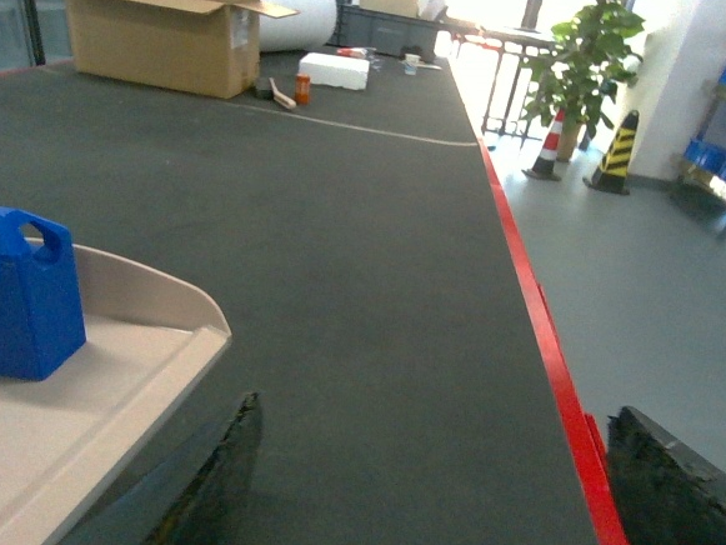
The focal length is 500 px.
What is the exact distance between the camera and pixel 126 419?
0.256 meters

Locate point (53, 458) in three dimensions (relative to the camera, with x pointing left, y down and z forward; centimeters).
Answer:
(14.7, 8.8, 24.0)

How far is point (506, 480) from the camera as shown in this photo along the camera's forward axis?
42.2 cm

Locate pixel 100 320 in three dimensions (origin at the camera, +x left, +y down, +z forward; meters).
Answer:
(0.170, 0.031, 0.327)

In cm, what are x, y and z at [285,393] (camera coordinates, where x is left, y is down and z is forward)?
(7.3, 11.5, 47.8)

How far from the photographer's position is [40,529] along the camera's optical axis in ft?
0.662

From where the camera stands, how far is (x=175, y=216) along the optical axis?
77.1cm

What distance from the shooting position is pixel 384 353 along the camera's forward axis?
1.819 feet

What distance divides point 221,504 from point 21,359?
25.1 centimetres

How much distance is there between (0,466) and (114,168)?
76.3cm

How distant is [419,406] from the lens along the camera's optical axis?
487mm

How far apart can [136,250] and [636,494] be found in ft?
2.253

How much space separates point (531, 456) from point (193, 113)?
3.701 ft

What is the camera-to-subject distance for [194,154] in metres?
1.005

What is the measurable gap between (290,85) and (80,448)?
1608 mm

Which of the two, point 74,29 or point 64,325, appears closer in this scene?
point 64,325

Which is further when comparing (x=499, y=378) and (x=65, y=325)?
(x=499, y=378)

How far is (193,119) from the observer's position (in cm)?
119.9

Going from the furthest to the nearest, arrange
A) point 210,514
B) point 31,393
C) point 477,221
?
point 477,221 → point 31,393 → point 210,514

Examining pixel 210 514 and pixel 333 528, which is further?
pixel 333 528

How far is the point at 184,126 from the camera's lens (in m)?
1.141

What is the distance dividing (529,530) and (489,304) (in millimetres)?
339

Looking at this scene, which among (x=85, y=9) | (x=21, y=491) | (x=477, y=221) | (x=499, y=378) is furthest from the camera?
(x=85, y=9)
